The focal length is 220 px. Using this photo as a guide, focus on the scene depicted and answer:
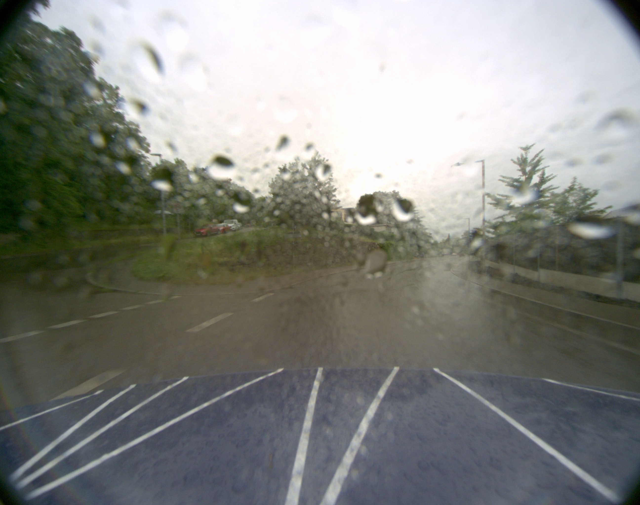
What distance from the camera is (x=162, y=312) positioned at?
6239mm

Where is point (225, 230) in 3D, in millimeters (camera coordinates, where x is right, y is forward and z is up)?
(-13926, 32759, 3558)

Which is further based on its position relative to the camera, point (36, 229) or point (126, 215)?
point (126, 215)

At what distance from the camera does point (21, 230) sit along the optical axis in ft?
48.9

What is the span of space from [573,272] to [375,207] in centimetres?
7261

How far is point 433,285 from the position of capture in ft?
41.8

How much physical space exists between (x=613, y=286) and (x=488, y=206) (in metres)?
13.9

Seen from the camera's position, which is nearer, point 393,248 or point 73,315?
point 73,315

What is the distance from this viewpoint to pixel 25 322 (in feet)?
16.5

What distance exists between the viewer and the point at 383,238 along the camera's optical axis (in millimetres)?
42341

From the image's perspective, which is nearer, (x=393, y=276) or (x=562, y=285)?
(x=562, y=285)

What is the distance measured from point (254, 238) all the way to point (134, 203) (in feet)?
73.1

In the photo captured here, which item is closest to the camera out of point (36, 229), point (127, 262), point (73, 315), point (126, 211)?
point (73, 315)

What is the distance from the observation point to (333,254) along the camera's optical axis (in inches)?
914

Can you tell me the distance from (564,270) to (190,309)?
553 inches

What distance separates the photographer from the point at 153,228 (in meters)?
24.6

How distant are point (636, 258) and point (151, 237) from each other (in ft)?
103

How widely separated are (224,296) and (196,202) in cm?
2589

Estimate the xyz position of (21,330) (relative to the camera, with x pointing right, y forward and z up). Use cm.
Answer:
(-614, 460, -154)

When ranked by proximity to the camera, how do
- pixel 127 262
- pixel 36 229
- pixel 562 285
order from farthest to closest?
pixel 36 229 → pixel 127 262 → pixel 562 285

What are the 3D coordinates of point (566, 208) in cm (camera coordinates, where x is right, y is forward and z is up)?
(1088, 997, 208)

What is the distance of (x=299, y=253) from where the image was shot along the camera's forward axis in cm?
1778

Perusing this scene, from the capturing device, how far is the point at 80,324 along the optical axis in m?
5.07
